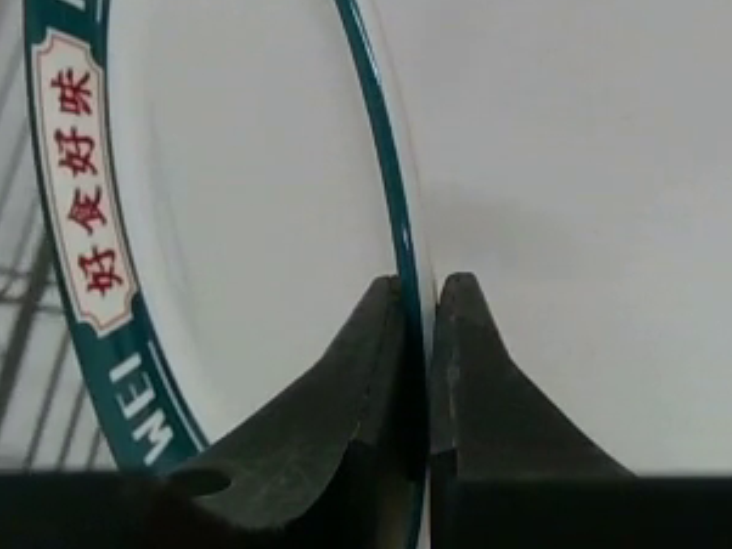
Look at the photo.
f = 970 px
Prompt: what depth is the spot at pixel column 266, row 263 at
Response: Roughly 9.2 inches

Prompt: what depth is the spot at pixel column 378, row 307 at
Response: Roughly 5.0 inches

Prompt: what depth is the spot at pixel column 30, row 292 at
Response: Roughly 23.2 inches

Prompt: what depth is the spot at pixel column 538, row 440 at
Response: Roughly 3.3 inches

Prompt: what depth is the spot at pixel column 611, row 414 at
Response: Roughly 16.0 inches

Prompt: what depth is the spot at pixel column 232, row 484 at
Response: Roughly 3.0 inches

